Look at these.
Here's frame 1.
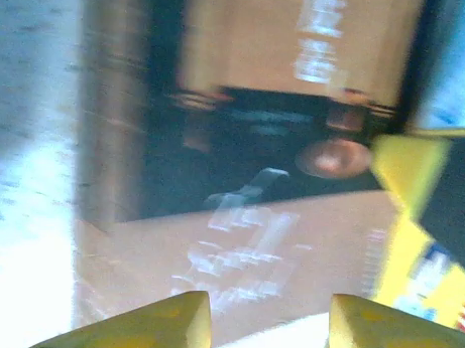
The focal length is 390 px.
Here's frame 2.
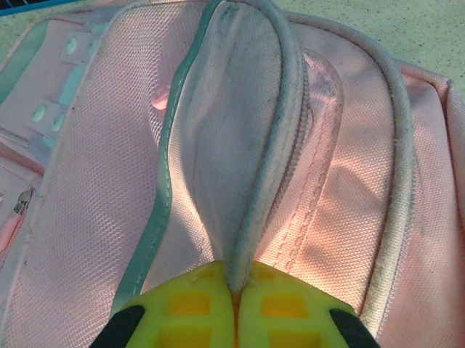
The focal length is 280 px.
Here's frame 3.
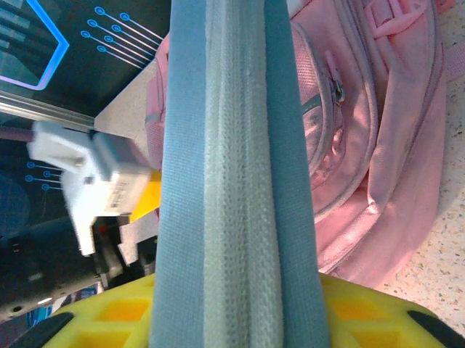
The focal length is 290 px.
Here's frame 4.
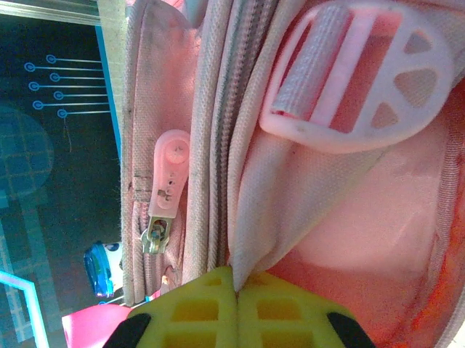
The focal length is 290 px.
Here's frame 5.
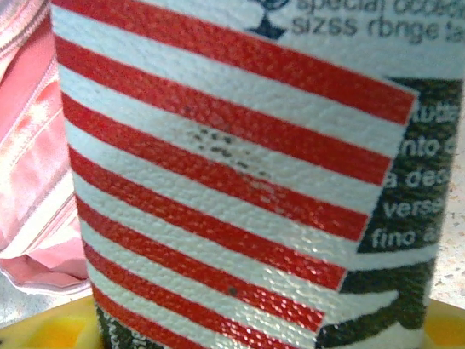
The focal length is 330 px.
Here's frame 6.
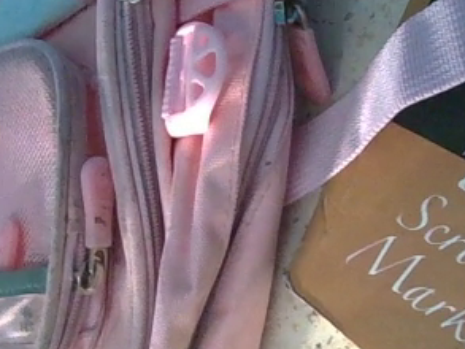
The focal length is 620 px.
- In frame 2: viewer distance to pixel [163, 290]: 7 centimeters
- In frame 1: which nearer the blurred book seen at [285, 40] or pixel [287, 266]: The blurred book seen at [285, 40]
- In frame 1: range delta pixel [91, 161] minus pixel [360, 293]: -10 centimeters
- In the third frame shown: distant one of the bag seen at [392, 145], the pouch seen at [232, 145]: The bag
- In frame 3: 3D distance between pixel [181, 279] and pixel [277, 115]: 5 centimeters
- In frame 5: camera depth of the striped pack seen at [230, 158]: 5 centimeters
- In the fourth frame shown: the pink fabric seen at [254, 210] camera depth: 8 centimeters
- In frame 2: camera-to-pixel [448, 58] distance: 38 centimeters
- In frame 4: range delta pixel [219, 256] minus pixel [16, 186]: -45 centimeters
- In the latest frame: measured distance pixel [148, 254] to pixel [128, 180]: 3 centimeters
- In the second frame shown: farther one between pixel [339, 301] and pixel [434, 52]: Pixel [434, 52]
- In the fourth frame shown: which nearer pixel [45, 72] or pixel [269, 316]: Pixel [269, 316]
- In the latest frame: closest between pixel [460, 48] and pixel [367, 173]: Pixel [460, 48]
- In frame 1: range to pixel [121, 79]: 12 centimeters
